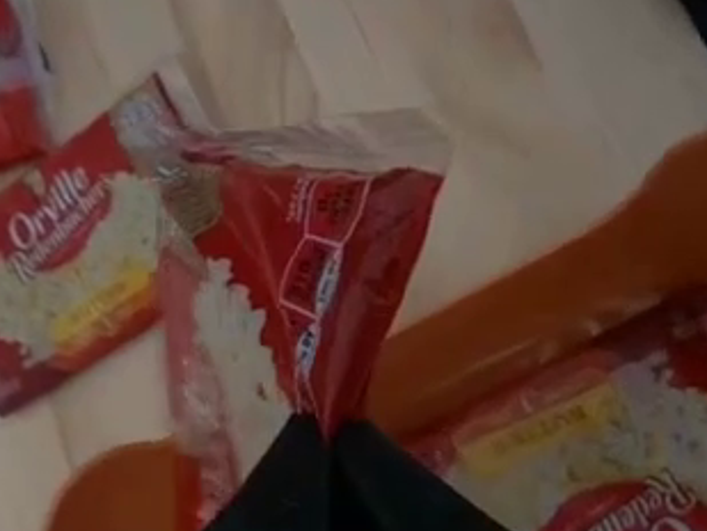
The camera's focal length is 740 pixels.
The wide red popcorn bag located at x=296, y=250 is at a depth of 115 mm.
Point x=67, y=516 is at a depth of 223 mm.
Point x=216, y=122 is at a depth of 361 mm.
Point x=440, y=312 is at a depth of 249 mm.
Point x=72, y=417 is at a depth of 348 mm.
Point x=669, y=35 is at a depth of 328 mm.
